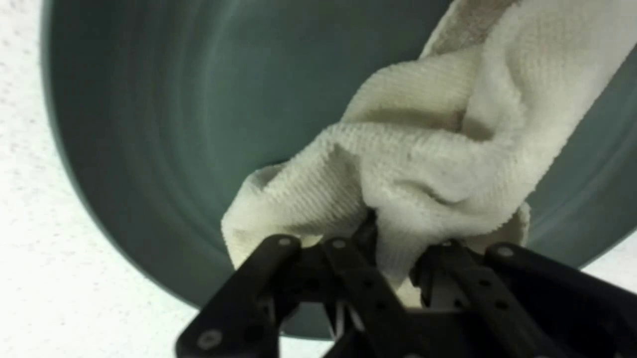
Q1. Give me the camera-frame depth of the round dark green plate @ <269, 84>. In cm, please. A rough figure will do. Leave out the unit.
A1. 14

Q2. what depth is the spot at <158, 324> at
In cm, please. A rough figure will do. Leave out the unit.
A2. 25

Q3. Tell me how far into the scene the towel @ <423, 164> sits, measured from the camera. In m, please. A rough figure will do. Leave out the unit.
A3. 0.12

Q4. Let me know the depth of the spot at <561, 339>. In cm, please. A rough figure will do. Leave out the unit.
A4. 10

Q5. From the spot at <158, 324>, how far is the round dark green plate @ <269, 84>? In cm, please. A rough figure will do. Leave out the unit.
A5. 19

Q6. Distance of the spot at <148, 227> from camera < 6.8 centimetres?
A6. nope

